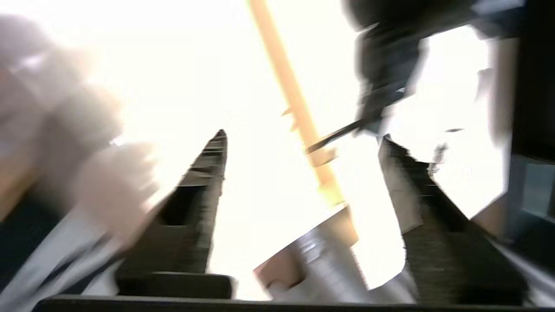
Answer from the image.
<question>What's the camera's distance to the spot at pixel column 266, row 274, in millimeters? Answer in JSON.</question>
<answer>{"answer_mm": 936}</answer>
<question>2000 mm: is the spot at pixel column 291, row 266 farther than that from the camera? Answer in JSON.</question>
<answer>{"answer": false}</answer>
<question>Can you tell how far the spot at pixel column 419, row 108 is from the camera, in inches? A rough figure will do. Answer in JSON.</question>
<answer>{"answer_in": 14}</answer>
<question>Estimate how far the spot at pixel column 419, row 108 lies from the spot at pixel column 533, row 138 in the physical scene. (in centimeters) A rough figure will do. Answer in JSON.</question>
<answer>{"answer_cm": 32}</answer>
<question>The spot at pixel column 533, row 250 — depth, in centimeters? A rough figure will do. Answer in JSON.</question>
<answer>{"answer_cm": 65}</answer>
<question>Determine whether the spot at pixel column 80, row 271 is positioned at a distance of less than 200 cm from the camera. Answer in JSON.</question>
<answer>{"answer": true}</answer>
